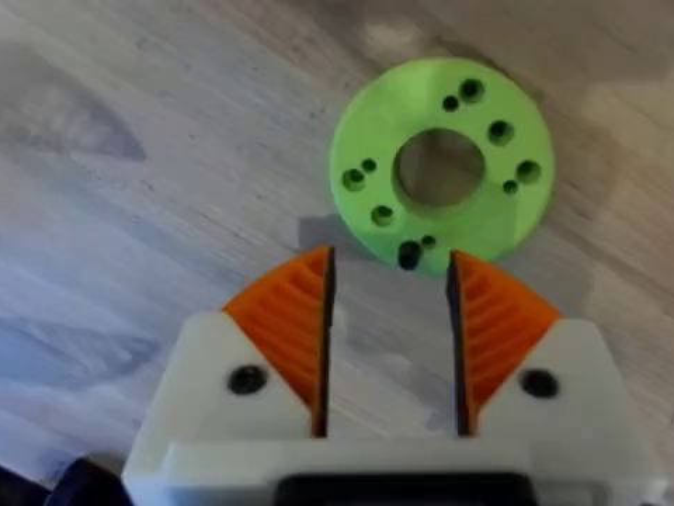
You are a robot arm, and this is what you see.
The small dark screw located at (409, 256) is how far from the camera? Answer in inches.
8.4 inches from the camera.

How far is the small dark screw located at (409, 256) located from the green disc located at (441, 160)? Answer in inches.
I'd say 1.7 inches.

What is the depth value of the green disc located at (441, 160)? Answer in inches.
The green disc located at (441, 160) sits about 8.3 inches away.

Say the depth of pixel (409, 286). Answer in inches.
Estimated at 9.6 inches.

